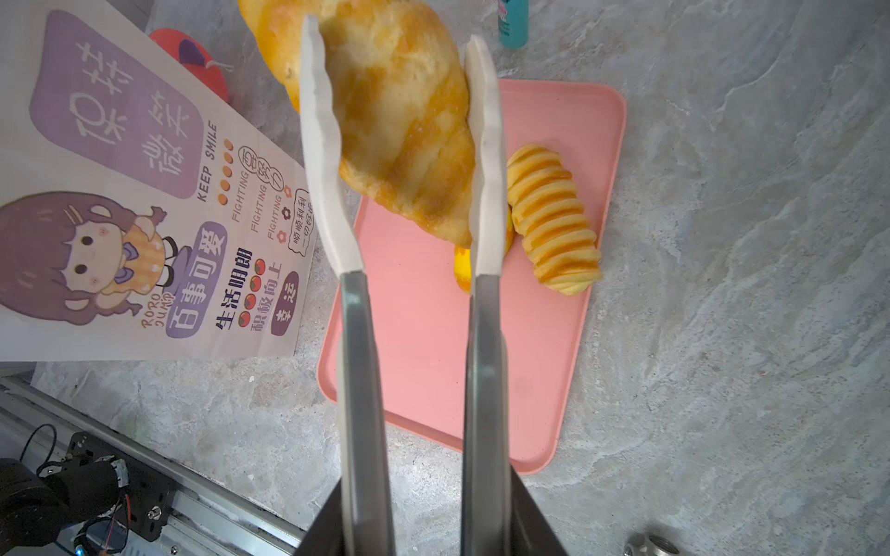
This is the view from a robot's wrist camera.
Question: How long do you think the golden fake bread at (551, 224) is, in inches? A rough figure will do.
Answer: Looks like 6 inches.

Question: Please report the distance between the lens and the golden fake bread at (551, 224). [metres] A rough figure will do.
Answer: Somewhere near 0.28 metres.

